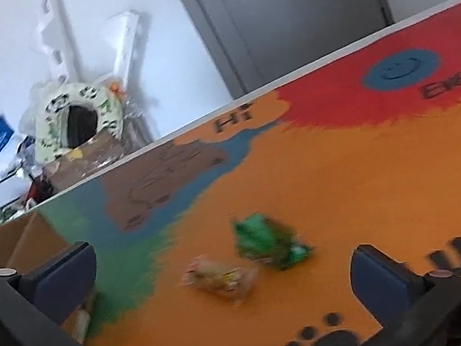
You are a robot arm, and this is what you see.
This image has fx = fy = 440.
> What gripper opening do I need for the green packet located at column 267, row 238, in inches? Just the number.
1.3
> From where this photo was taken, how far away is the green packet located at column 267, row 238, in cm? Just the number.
29.2
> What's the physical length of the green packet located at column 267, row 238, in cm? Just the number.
6.0
